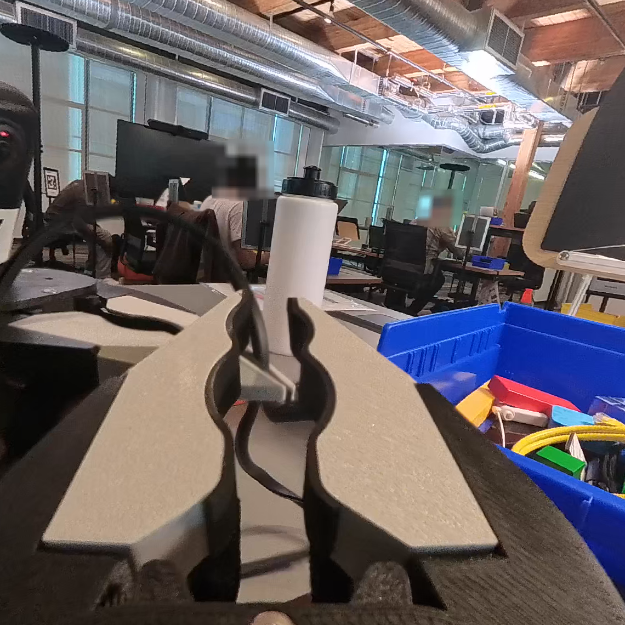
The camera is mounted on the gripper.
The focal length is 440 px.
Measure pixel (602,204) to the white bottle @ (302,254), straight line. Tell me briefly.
I'd say 428 mm.
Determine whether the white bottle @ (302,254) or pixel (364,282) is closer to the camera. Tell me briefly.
The white bottle @ (302,254) is closest.
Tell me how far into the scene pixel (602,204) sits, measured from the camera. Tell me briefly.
646 mm, roughly.
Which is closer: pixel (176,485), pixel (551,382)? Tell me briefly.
Going with pixel (176,485).
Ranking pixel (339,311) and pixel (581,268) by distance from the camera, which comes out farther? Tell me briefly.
Pixel (339,311) is the more distant one.
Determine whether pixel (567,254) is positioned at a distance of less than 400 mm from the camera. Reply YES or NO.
NO.
